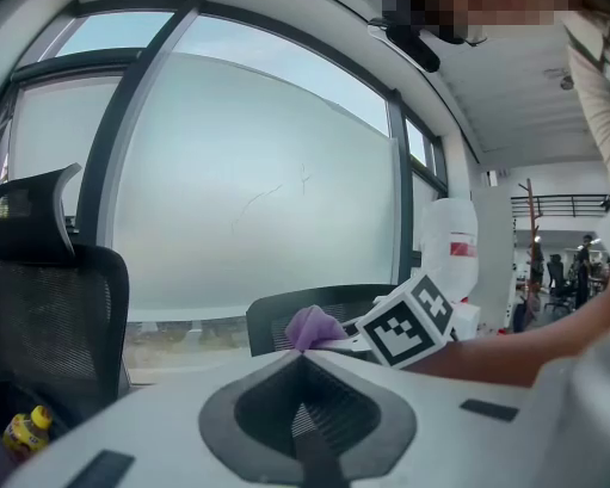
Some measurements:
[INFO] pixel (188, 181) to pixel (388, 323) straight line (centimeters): 81.3
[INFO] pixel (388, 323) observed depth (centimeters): 15.2
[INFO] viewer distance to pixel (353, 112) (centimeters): 114.6
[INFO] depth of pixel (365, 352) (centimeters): 17.6
